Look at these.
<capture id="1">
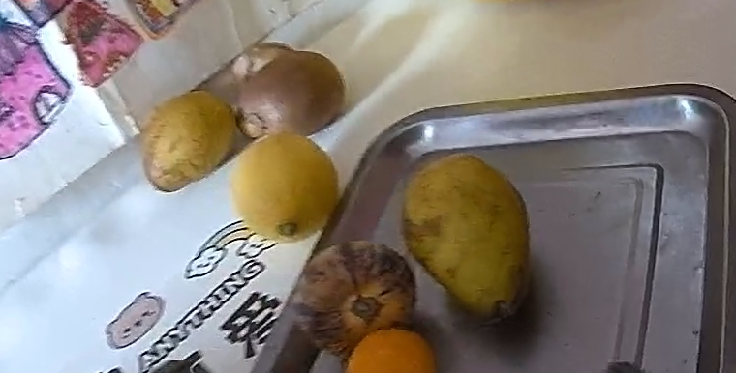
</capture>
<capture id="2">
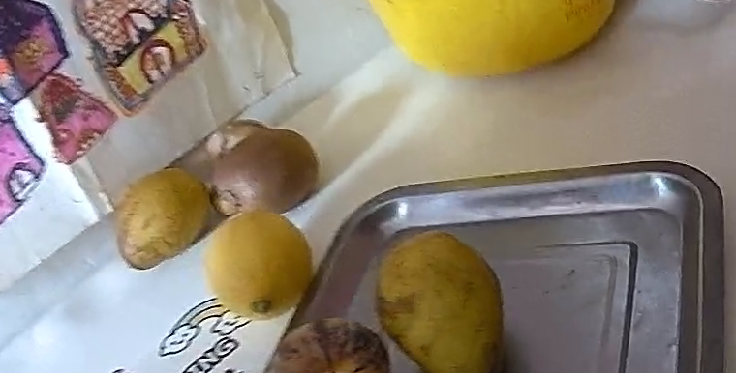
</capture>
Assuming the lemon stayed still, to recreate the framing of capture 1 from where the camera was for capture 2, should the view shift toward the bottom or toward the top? toward the bottom
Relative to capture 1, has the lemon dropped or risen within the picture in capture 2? dropped
